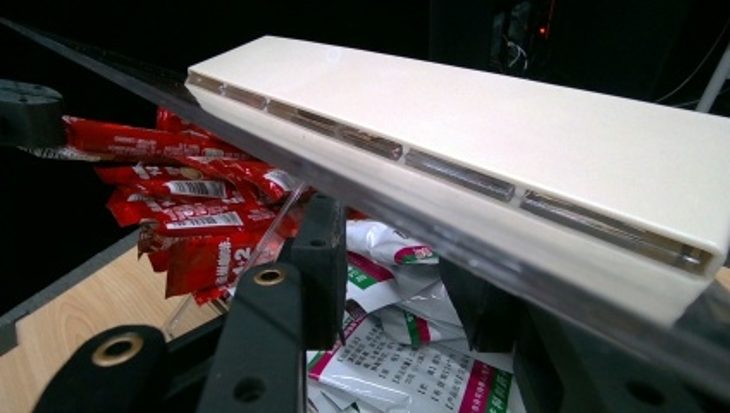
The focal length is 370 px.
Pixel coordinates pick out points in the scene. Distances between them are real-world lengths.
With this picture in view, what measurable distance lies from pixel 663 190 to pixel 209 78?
0.222 metres

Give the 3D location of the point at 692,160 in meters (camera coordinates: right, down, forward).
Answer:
(0.094, -0.013, 0.105)

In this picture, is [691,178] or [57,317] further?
[57,317]

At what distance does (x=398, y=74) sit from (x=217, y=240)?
0.366 feet

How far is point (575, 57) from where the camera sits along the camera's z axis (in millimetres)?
1582

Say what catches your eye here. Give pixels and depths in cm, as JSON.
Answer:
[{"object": "white packets", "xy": [388, 353], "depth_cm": 13.2}, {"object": "white strip", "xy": [519, 129], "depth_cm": 13.0}]

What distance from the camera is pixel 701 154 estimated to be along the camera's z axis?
0.107 meters

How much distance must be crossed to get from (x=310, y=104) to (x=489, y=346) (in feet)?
0.423

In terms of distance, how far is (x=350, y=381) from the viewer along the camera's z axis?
0.120m

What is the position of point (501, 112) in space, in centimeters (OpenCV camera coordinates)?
(5.2, -3.6, 14.0)

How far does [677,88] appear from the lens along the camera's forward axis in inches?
57.10

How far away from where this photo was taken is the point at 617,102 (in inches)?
5.24

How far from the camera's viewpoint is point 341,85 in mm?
180

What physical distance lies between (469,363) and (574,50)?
1848 mm

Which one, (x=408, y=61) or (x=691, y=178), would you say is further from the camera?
(x=408, y=61)

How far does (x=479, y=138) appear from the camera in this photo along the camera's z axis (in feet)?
0.425

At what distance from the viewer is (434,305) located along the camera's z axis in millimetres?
132

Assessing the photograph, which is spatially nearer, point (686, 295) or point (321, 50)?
point (686, 295)
